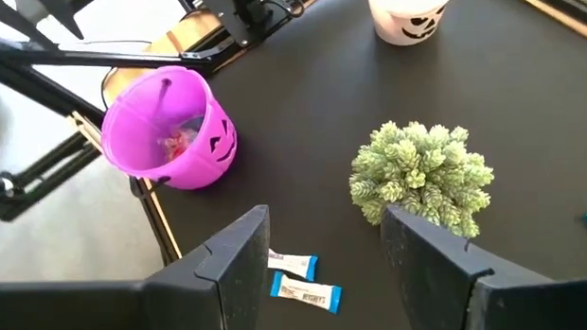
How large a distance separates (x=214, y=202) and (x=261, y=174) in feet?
0.306

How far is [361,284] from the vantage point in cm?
41.4

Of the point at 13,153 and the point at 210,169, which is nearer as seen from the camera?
the point at 210,169

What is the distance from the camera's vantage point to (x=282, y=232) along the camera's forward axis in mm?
470

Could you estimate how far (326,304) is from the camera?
0.411 meters

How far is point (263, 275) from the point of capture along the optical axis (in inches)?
3.79

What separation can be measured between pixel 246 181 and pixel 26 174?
1.545ft

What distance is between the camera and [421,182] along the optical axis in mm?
313

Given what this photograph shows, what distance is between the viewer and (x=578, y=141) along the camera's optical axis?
403 mm

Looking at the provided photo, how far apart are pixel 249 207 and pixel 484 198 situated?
1.080ft

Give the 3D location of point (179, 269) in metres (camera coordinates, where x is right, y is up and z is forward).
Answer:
(-0.023, -0.021, 0.062)

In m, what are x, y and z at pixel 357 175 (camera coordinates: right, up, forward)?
(0.078, -0.013, 0.375)

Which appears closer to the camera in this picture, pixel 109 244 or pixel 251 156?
pixel 251 156

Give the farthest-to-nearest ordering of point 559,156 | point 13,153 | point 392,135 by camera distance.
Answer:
point 13,153 > point 559,156 > point 392,135

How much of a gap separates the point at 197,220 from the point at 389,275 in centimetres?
31.4

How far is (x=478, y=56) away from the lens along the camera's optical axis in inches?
19.11

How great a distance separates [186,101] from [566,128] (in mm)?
581

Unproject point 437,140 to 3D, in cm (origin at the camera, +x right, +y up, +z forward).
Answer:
(15.3, 2.6, 32.3)

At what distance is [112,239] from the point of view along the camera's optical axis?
4.996ft

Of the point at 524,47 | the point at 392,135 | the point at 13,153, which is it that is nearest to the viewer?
the point at 392,135

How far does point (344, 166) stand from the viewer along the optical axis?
48.1 centimetres

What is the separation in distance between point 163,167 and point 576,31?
2.095 feet

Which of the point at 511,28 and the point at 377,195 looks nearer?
the point at 377,195
